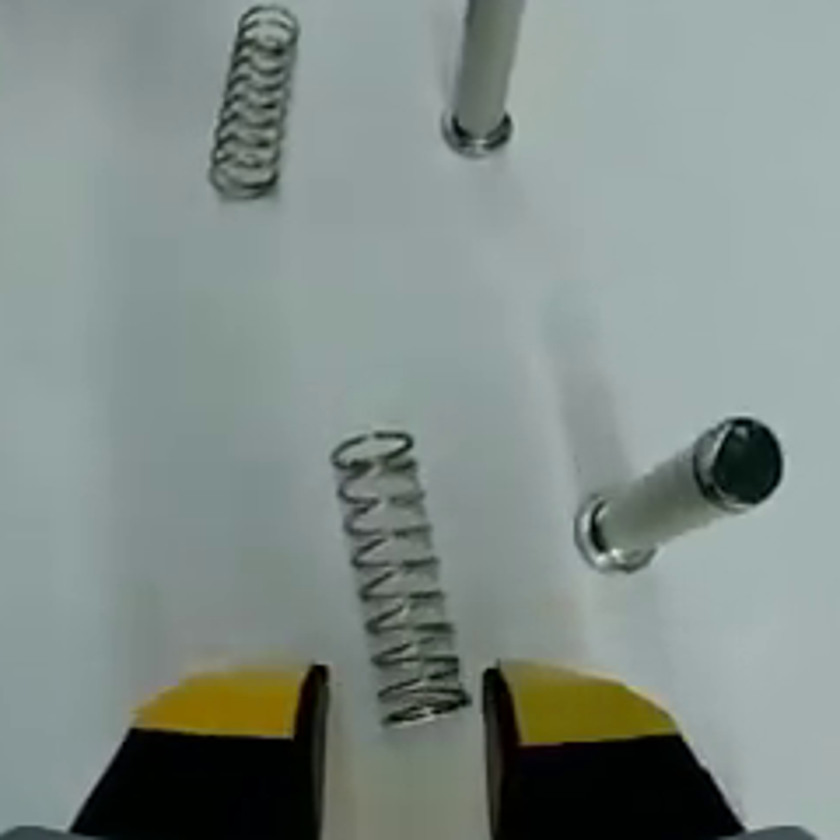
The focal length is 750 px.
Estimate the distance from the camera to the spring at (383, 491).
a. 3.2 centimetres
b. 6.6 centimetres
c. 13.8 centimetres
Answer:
c
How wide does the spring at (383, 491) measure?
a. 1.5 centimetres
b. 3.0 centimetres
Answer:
a
